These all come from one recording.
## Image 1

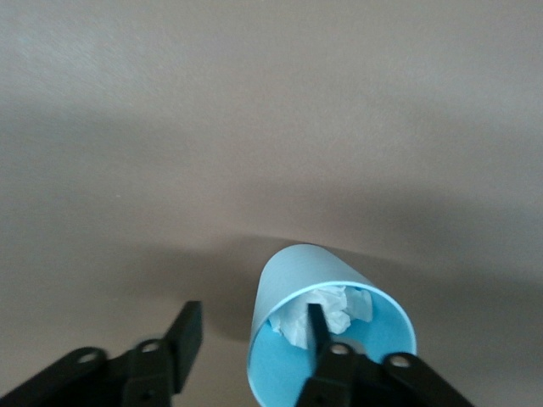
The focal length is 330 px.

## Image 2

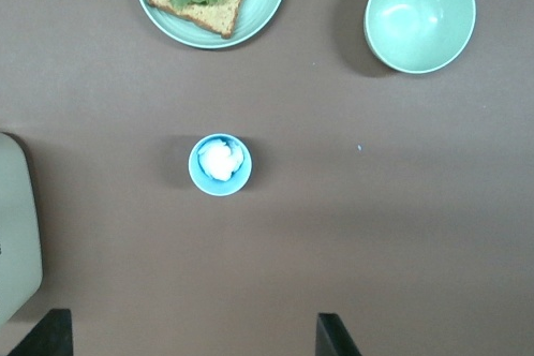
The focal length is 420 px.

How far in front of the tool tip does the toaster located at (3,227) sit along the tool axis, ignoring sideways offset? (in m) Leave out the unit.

0.34

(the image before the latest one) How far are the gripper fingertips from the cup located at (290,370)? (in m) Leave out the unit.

0.03

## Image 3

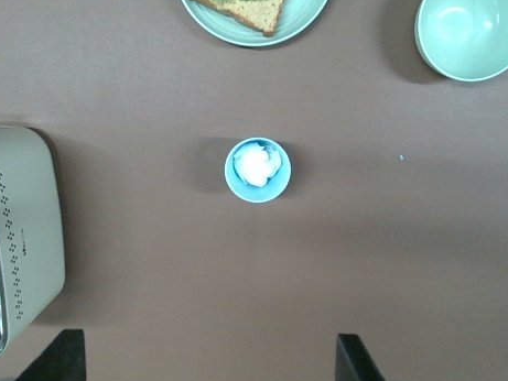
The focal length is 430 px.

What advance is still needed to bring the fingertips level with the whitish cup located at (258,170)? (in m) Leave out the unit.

0.39

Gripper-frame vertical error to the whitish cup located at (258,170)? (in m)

up 0.06

